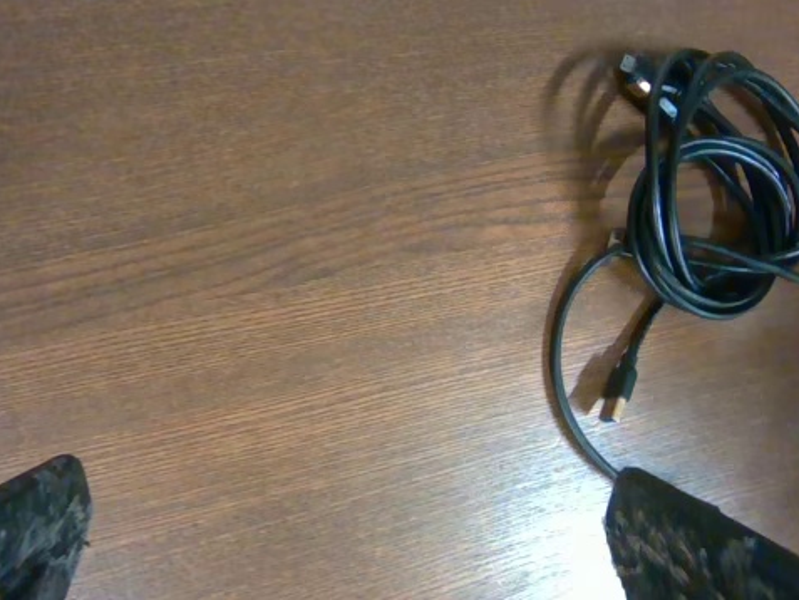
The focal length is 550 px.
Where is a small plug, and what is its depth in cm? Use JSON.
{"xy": [623, 374], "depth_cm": 29.1}
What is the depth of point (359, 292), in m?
0.275
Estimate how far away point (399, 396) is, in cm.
27.5
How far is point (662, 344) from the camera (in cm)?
30.7
